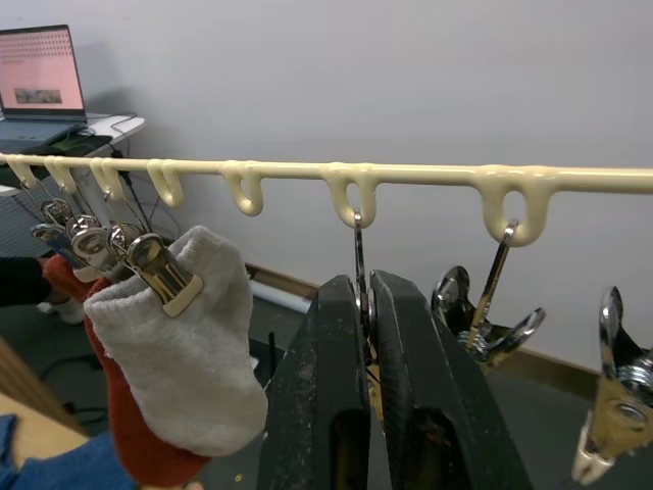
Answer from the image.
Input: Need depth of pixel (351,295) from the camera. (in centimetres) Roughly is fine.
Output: 9 cm
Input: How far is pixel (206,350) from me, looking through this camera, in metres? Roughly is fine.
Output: 0.19 m
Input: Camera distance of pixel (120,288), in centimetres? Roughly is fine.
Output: 16 cm
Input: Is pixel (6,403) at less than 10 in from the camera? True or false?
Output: false
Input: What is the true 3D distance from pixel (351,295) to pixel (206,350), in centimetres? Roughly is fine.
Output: 12 cm
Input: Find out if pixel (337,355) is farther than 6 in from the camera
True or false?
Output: false
